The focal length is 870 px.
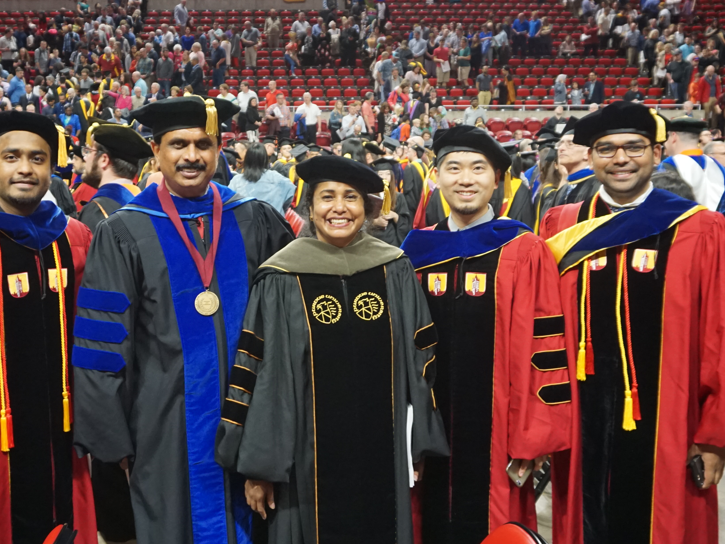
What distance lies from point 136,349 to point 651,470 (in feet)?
6.07

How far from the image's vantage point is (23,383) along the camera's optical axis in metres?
2.86

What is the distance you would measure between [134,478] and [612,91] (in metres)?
19.1

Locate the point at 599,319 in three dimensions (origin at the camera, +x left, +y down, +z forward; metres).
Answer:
(-0.85, 0.17, 3.29)

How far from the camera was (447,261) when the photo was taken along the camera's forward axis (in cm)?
320

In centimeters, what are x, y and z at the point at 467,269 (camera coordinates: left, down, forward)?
(-37, -1, 318)

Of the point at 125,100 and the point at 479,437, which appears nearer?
the point at 479,437

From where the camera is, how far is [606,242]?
3.25 metres

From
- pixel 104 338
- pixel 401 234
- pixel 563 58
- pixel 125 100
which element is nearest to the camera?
pixel 104 338

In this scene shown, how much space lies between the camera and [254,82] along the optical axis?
1947 cm

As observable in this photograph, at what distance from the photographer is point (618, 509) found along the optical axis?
325cm

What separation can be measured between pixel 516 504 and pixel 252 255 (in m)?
1.29

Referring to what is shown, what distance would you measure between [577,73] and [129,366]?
64.0 feet

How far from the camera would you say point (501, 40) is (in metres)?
20.4

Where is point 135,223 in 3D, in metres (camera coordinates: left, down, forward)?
(0.77, -0.16, 2.89)

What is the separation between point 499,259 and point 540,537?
4.24ft

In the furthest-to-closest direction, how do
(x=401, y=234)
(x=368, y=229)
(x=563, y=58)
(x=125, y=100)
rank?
(x=563, y=58) → (x=125, y=100) → (x=401, y=234) → (x=368, y=229)

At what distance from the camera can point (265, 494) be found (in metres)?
2.83

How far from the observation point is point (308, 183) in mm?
2937

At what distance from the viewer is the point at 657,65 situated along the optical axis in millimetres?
20153

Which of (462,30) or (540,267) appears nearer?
(540,267)

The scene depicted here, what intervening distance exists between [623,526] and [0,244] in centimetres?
239
